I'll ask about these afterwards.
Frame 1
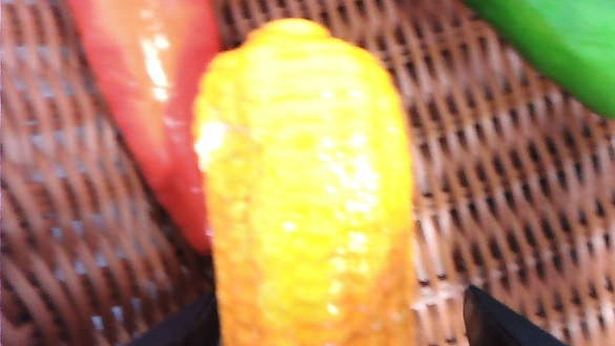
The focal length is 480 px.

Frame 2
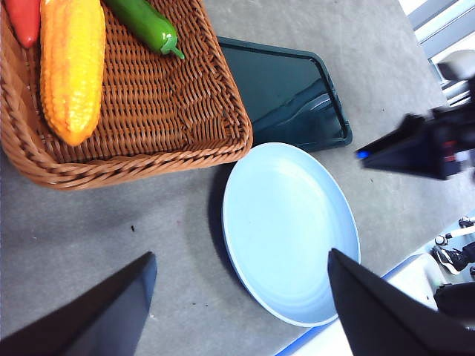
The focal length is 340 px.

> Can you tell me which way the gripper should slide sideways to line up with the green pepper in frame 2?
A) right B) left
B) left
